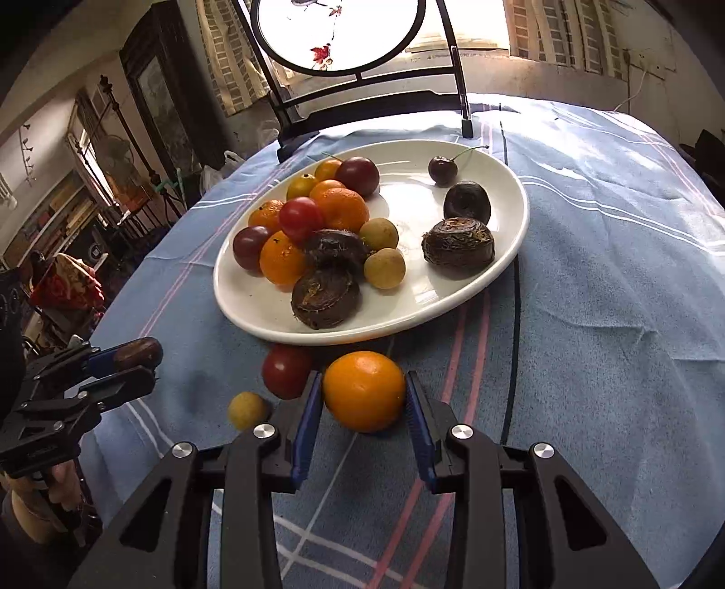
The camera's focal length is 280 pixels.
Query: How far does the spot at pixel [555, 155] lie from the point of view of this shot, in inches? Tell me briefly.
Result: Maybe 9.9 inches.
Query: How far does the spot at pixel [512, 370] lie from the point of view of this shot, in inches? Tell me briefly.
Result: Maybe 4.9 inches.
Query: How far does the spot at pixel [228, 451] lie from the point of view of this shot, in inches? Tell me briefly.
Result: Maybe 2.7 inches.
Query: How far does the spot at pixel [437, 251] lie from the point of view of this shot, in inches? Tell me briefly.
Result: Maybe 6.3 inches.
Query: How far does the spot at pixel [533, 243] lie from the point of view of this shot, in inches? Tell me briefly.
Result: Maybe 6.7 inches.
